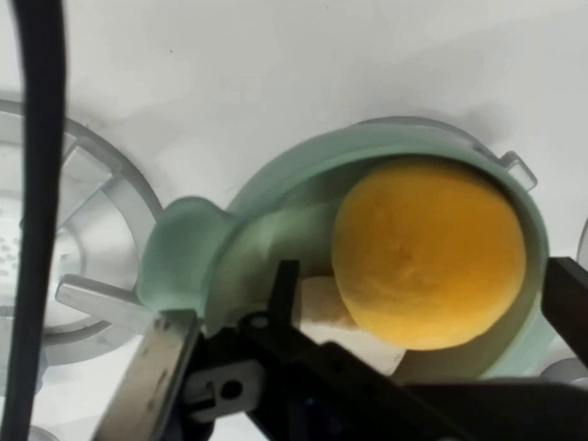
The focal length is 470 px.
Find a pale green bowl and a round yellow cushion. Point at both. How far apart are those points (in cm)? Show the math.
Pale green bowl: at (283, 232), depth ≈ 15.6 cm
Round yellow cushion: at (427, 249), depth ≈ 13.4 cm
Offset in the image plane ≈ 4.5 cm
Depth offset = 15.6 - 13.4 = 2.2 cm
Distance = √(offset in the image plane² + depth offset²) = √(4.5² + 2.2²) = 5.0 cm
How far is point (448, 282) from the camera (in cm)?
13.4
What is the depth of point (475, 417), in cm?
8.7
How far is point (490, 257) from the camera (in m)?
0.14
